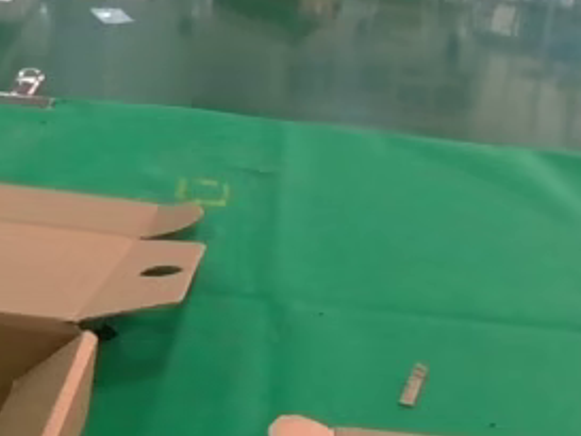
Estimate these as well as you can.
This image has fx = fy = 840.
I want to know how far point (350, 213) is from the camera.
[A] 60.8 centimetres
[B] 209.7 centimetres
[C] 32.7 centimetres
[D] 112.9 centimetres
A
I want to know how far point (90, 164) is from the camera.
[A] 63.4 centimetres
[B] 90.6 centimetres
A
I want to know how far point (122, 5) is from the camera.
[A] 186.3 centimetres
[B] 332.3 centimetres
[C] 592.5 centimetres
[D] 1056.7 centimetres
B
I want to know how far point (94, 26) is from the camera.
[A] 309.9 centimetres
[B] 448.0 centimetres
A
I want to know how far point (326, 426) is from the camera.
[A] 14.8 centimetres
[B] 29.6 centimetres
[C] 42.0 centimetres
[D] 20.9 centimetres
C
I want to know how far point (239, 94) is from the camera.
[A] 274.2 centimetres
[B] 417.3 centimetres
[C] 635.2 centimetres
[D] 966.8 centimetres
A
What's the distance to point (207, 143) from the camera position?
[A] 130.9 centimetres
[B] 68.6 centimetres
B
